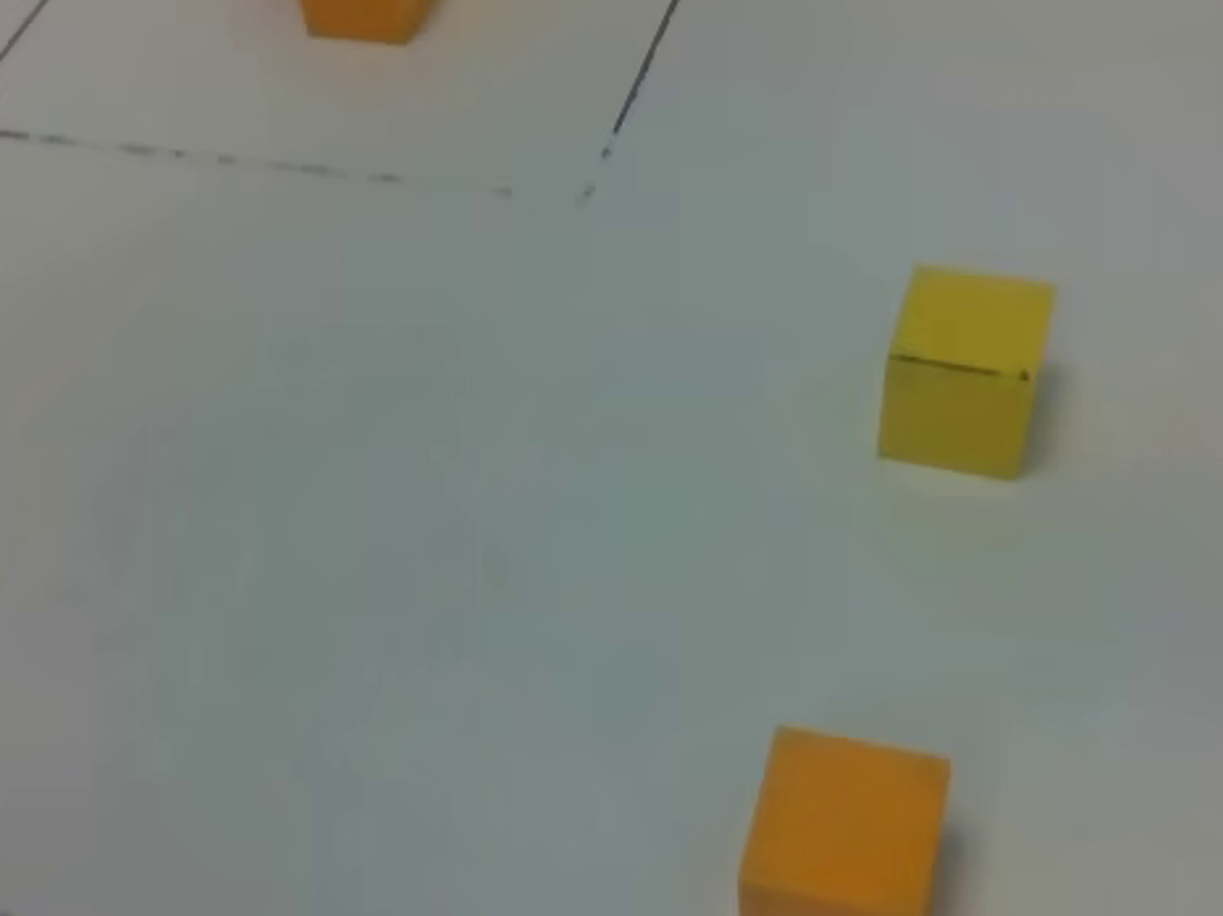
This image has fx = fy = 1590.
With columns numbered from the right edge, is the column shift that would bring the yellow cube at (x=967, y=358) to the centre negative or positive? Positive.
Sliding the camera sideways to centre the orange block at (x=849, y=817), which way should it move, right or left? Right.
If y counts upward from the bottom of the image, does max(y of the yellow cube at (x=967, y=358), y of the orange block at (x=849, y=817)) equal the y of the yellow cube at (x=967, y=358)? Yes.
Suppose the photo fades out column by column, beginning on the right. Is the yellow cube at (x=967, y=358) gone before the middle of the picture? Yes.
